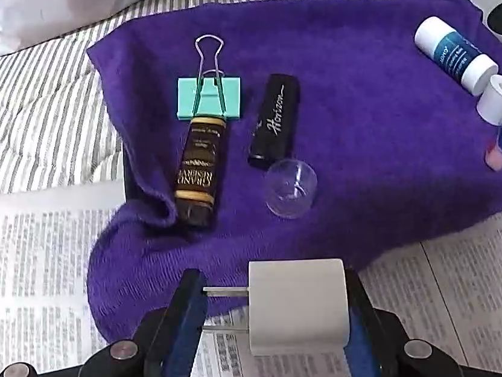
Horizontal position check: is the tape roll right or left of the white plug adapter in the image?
right

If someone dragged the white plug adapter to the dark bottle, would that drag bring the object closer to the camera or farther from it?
farther

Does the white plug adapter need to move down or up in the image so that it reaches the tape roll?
up

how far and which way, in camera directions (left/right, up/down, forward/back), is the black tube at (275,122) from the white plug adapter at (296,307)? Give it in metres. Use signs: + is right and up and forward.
[-0.004, +0.072, +0.127]

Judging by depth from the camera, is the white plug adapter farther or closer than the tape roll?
closer

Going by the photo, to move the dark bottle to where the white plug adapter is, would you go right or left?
right

